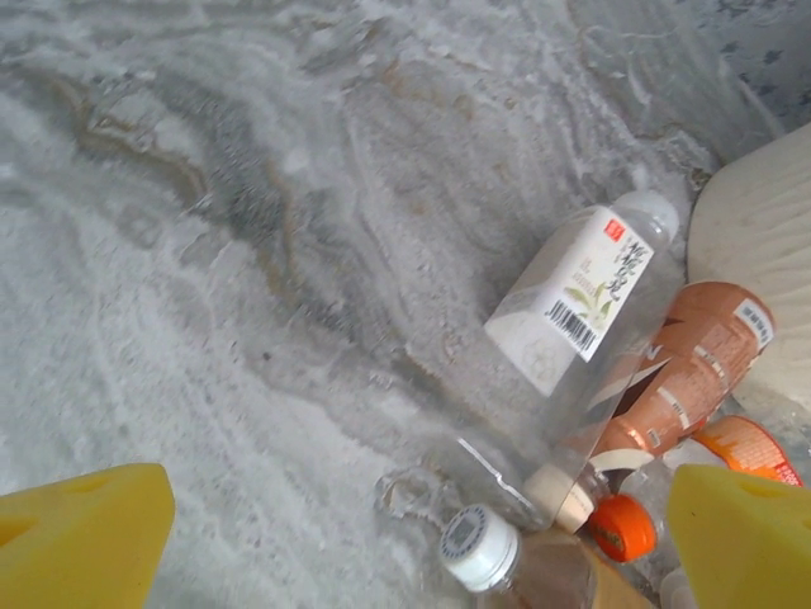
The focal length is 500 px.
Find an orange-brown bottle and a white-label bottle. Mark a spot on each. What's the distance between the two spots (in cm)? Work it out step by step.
Orange-brown bottle: at (684, 381), depth ≈ 24.8 cm
White-label bottle: at (577, 298), depth ≈ 23.3 cm
Offset across the image ≈ 7.2 cm
Depth offset = 24.8 - 23.3 = 1.5 cm
Straight-line distance = sqrt(offset across the image^2 + depth offset^2) = sqrt(7.2^2 + 1.5^2) = 7.4 cm
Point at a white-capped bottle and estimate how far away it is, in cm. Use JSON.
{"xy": [479, 548], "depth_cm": 19.5}
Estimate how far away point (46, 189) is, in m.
0.195
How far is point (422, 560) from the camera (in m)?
0.233
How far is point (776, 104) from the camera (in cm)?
44.3
